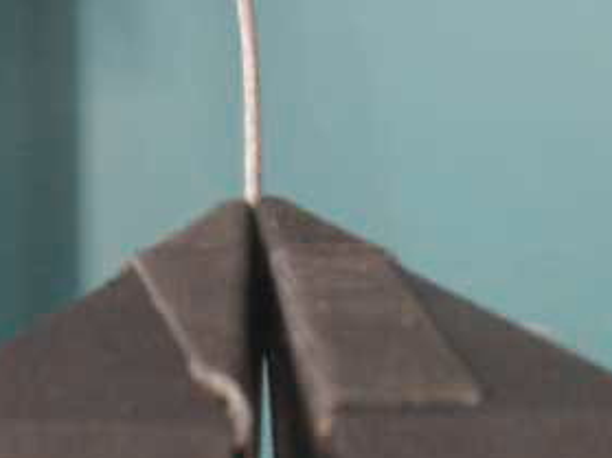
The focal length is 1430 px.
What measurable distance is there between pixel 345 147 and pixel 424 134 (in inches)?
0.69

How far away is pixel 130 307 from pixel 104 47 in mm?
230

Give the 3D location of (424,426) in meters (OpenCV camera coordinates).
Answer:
(0.007, 0.012, 0.086)

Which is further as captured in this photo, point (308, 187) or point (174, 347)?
point (308, 187)

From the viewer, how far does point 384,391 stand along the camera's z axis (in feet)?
0.296

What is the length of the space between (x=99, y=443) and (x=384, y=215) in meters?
0.231

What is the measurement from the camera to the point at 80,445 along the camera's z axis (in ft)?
0.263

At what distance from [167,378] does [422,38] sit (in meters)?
0.242

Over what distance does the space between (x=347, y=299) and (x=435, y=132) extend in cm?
20.9

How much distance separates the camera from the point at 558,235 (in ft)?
0.998

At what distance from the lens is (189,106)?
32.3cm

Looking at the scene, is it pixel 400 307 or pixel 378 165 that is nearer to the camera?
pixel 400 307

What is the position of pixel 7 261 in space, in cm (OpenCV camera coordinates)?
(-6.5, 0.7, 31.0)

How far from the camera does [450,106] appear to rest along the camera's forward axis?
31.8cm

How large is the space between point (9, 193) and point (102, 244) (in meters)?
0.025

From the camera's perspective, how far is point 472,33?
1.065 ft

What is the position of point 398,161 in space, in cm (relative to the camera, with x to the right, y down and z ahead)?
(2.0, -1.5, 31.4)

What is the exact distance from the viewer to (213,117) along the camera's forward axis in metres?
0.321

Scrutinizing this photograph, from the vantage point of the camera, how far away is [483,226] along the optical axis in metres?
0.306

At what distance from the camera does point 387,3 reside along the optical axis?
329mm
